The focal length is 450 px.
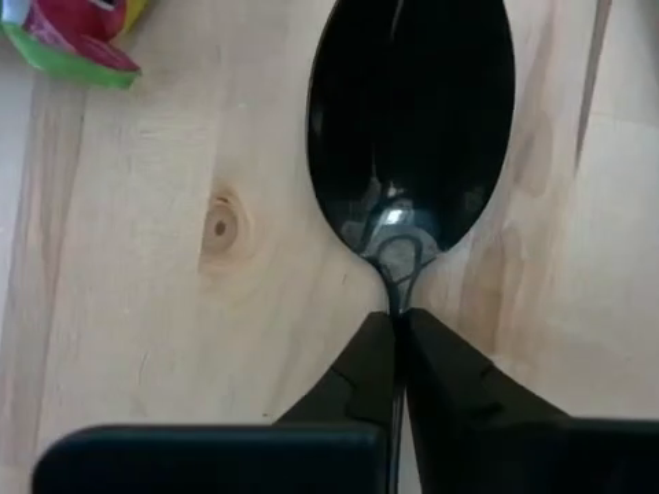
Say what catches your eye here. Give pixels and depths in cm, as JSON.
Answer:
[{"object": "wood table", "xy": [117, 302], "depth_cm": 9.8}, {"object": "glossy black plastic spoon", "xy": [411, 125], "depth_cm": 9.2}]

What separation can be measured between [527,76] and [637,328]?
6.3 cm

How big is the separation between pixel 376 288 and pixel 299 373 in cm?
2.6

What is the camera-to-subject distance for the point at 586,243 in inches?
3.81

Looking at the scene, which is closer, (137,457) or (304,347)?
(137,457)

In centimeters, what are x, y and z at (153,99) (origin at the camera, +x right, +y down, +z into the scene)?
(-3.6, -3.0, 9.3)

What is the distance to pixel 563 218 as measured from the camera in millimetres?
96

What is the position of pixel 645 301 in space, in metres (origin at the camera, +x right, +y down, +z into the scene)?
(0.073, 0.013, 0.098)

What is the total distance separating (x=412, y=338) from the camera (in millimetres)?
87

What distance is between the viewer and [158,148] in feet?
0.31

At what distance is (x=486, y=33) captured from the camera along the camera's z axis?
0.298 feet

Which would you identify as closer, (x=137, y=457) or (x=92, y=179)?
(x=137, y=457)

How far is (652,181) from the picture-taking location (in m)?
0.10

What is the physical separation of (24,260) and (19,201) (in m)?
0.01

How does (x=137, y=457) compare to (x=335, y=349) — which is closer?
(x=137, y=457)

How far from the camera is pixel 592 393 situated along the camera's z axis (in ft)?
0.33

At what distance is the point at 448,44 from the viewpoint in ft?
0.30

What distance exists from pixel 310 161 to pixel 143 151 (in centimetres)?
3.5
